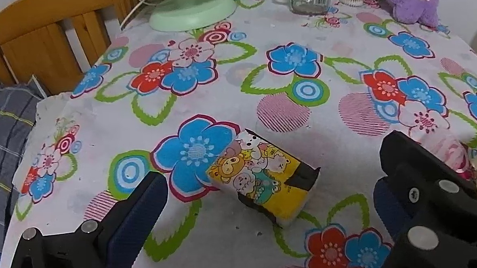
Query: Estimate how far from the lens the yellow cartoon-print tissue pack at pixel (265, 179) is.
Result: Roughly 17.0 cm from the viewpoint.
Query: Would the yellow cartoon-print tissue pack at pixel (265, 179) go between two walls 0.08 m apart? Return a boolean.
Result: true
